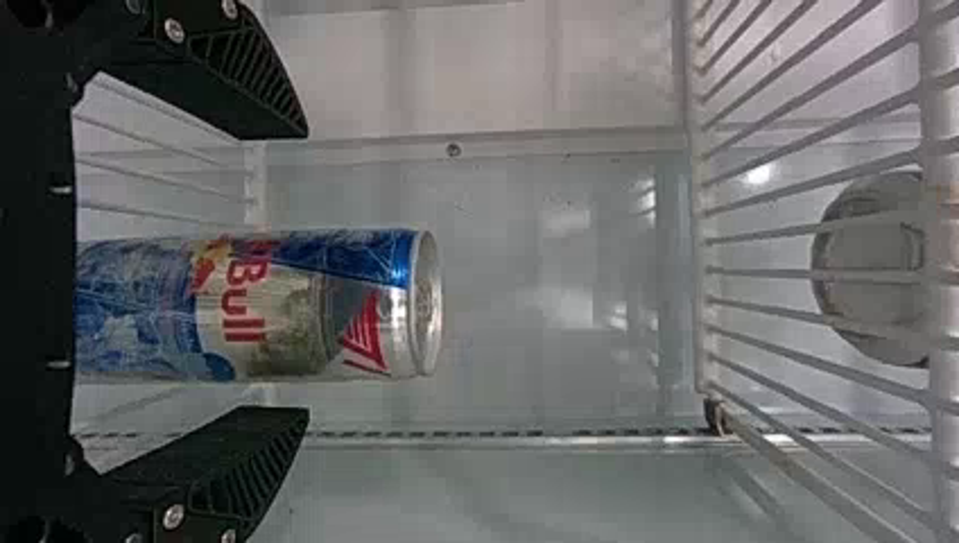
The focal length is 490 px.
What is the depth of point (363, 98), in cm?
31.6
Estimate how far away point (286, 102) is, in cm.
16.0
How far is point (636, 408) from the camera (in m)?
0.304
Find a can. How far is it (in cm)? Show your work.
Position in the image: (265, 306)
Endpoints: (257, 233), (261, 376)
Span in the image = √((261 - 257)² + (376 - 233)²) = 143 px
Actual span ≈ 4.7 cm
Depth = focal length × actual span / span in the image = 490 × 4.7 / 143 = 16.1 cm
